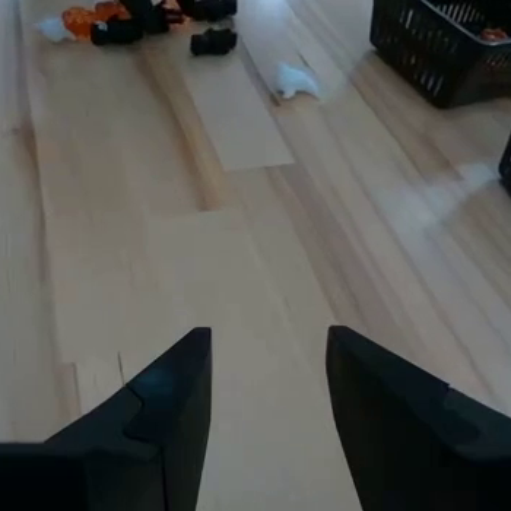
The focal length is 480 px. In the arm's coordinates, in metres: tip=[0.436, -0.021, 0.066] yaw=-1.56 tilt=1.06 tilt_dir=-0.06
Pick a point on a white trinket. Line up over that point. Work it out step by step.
White trinket: at (295, 81)
Going straight down, the gripper lands at: (228, 451)
Gap right in the picture ≈ 0.042 m
Gap up in the picture ≈ 0.231 m
Picture right, in the arm's axes = (cos(yaw), sin(yaw)) = (cos(-1.56), sin(-1.56)) = (0.011, -1.000)
Picture up, in the arm's axes = (-sin(yaw), cos(yaw)) = (1.000, 0.011)
Move = gap right × picture right + gap up × picture up = 0.042 × (0.011, -1.000) + 0.231 × (1.000, 0.011) = (0.231, -0.039) m
New position = tip + move = (0.436, -0.021) + (0.231, -0.039) = (0.667, -0.060) m
Distance to move = √(0.231² + (-0.039)²) = 0.234 m
Lined up already (within 0.02 m)? 0.234 ≥ 0.02, so no
